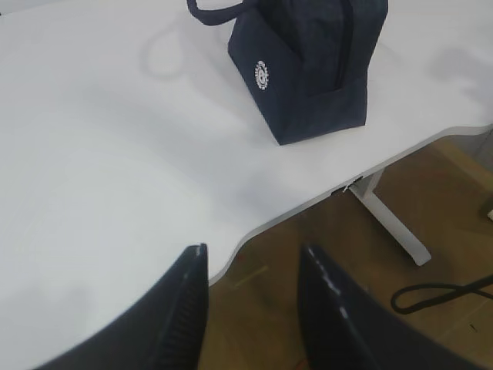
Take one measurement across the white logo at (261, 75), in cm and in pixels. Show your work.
True size ≈ 3.7 cm
Opposite edges: (261, 61), (261, 89)
Size in the image = 89 − 61 = 28 px
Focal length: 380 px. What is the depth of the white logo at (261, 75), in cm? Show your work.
Distance from the camera = focal length × true size ÷ size in the image = 380 × 3.7 ÷ 28 = 50.2 cm
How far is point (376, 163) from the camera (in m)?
0.48
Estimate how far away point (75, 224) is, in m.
0.42
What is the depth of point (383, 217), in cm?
128.5
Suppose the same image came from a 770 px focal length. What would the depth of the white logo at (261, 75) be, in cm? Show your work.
Distance from the camera = focal length × true size ÷ size in the image = 770 × 3.7 ÷ 28 = 101.8 cm
